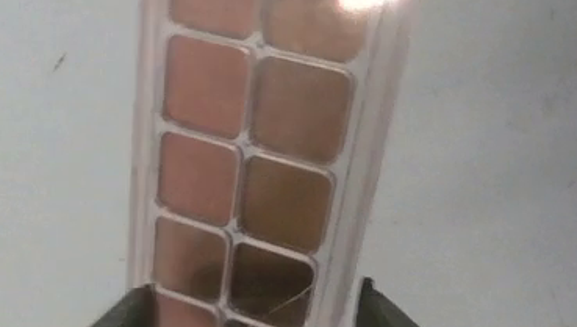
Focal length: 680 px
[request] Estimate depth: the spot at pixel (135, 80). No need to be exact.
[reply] 14 inches.
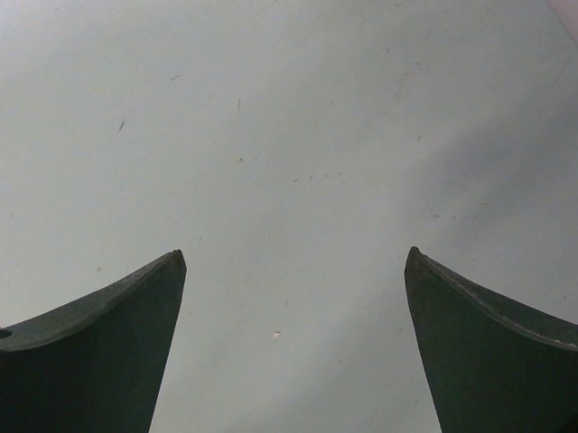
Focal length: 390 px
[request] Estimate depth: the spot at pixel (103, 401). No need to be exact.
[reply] 3 inches.
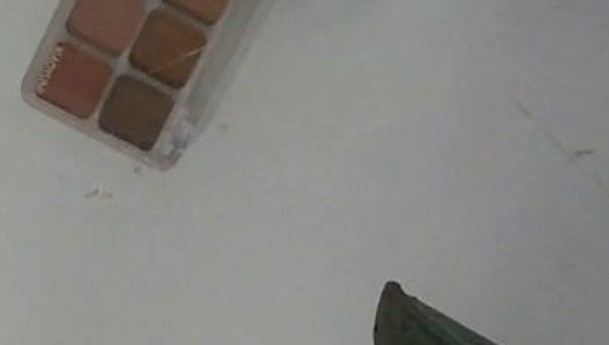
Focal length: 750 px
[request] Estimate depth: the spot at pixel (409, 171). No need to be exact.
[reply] 10 inches.
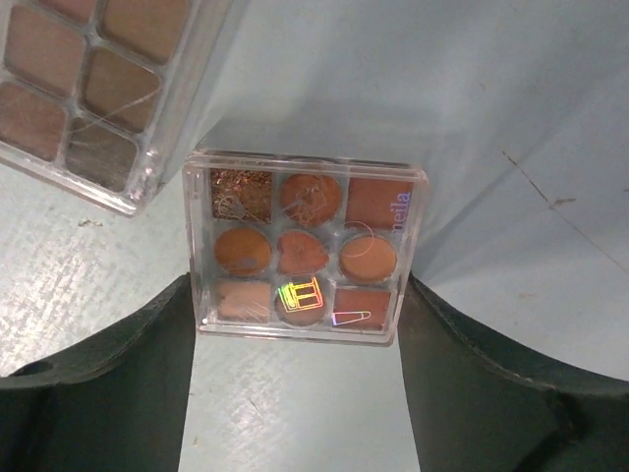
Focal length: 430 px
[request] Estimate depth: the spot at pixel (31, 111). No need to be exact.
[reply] 5 inches.
